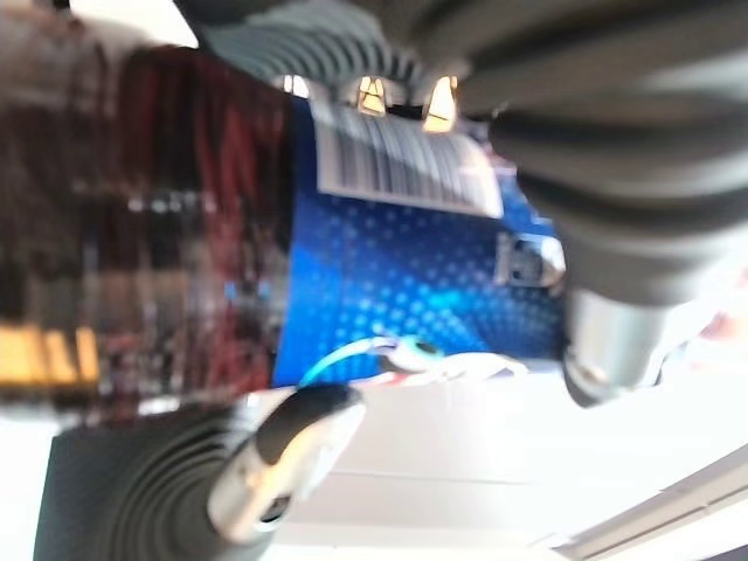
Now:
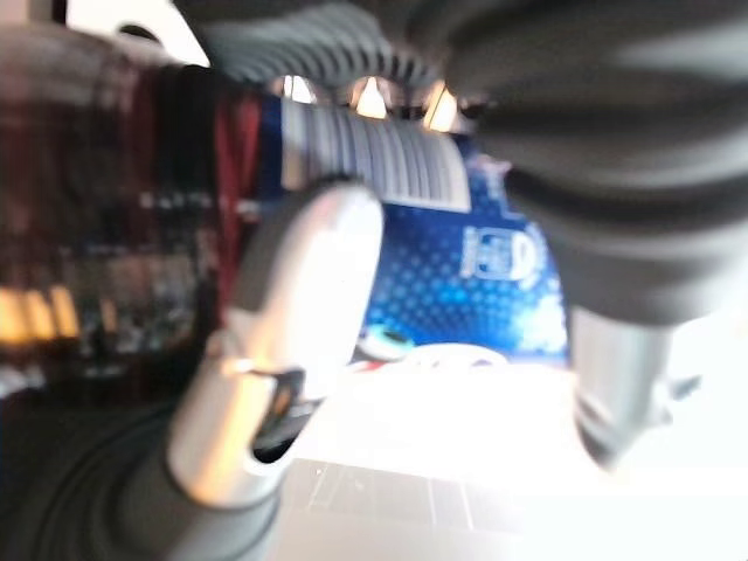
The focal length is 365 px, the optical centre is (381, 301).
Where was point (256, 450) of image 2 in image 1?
moved
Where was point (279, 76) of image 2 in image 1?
on the gripper
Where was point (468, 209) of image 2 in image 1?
moved
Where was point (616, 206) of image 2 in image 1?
on the gripper
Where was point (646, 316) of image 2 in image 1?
on the gripper
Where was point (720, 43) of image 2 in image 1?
moved
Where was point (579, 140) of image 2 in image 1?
on the gripper
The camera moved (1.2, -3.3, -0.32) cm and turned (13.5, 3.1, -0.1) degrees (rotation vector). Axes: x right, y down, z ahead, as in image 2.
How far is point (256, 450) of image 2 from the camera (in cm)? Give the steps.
In image 1: it moved, so can't triangulate
Estimated depth ~ 8.1 cm
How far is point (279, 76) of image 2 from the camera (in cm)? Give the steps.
In image 1: it moves with the camera, so can't triangulate
Estimated depth ~ 8.3 cm
